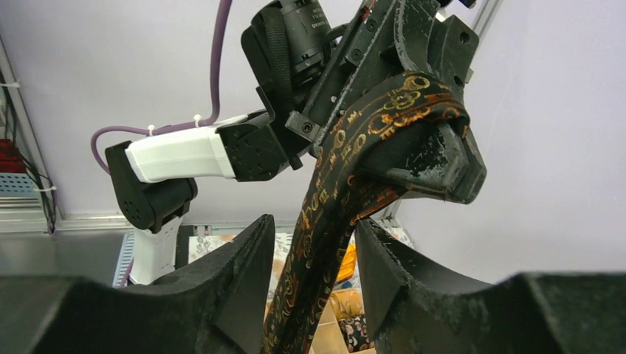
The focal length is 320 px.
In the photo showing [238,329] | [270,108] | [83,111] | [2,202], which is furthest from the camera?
[2,202]

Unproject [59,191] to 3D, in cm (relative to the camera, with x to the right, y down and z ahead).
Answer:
(-64.9, 2.7, 79.8)

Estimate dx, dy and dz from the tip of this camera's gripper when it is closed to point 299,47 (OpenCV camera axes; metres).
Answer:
(-0.011, -0.115, 0.083)

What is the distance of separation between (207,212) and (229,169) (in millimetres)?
710

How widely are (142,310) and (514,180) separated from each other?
0.84 meters

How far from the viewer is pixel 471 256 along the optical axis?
84.8 cm

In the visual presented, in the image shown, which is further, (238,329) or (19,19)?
(19,19)

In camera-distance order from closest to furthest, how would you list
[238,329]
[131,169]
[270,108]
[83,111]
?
[238,329], [270,108], [131,169], [83,111]

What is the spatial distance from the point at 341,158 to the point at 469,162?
46 mm

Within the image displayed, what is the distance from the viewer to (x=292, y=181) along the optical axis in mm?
991

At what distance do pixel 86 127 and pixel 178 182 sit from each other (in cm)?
43.1

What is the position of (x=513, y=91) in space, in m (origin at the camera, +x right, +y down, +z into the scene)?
(0.456, -0.207, 0.730)

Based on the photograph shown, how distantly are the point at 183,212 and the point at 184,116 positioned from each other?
0.35 m

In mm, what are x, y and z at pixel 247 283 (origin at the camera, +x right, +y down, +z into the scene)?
(-17, 26, 81)

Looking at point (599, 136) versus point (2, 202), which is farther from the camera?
point (2, 202)

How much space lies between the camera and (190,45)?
26.30 inches

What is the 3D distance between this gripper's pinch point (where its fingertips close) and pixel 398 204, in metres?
1.05

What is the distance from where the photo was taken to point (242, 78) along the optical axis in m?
0.74

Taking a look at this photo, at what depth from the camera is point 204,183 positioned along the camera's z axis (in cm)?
90.6

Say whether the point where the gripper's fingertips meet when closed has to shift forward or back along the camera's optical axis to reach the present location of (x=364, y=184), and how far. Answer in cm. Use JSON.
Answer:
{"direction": "back", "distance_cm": 2.6}

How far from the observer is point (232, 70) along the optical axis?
724 mm

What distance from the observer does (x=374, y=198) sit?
12.8 centimetres

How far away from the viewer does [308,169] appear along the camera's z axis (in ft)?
3.20

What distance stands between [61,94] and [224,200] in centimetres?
46.3

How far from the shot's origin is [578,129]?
0.60 meters

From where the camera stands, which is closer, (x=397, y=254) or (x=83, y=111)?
(x=397, y=254)

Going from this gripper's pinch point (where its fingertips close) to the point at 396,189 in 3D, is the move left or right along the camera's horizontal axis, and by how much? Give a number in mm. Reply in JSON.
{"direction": "right", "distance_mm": 32}
